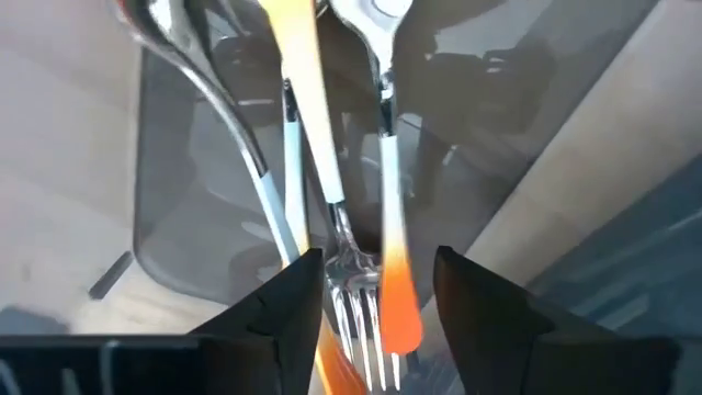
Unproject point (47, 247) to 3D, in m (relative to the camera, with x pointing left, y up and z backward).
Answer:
(0.124, -0.019, -0.145)

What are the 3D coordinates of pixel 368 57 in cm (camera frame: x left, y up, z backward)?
(-0.5, 4.0, -10.0)

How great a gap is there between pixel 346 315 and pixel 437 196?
6.0 cm

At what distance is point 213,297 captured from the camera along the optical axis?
16.2 centimetres

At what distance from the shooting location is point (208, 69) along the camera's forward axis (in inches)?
4.08

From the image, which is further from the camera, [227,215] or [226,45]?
[227,215]

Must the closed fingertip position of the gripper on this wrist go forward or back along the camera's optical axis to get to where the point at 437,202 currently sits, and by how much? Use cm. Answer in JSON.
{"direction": "forward", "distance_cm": 1.8}

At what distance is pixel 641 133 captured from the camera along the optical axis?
10.9 centimetres

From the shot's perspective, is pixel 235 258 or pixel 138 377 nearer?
pixel 138 377

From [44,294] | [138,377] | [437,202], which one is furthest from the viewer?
[44,294]

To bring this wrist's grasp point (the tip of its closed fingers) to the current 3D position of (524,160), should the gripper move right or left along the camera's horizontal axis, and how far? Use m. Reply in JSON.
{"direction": "right", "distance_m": 0.047}

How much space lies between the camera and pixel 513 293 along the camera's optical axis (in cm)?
7.5

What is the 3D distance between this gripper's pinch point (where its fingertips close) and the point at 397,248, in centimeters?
0.6

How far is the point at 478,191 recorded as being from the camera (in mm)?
124

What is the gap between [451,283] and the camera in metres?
0.09

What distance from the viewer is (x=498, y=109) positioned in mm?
107

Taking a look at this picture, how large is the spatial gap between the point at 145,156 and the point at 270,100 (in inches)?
1.93

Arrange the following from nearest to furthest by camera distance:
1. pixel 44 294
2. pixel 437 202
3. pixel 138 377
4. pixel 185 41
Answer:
1. pixel 138 377
2. pixel 185 41
3. pixel 437 202
4. pixel 44 294

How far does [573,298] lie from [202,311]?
16.5 centimetres

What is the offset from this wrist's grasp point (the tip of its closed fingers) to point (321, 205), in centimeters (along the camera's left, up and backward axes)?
(2.0, 1.7, -1.8)

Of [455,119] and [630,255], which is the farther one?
[630,255]

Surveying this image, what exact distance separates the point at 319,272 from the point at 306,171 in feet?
0.12

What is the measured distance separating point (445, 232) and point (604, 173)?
0.06 m

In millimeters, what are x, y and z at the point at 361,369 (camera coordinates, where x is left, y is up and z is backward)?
(-6, -76, -160)

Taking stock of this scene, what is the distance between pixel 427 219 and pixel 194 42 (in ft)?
0.31

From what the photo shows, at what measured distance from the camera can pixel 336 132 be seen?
0.370 ft

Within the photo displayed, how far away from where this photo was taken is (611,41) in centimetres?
9.5
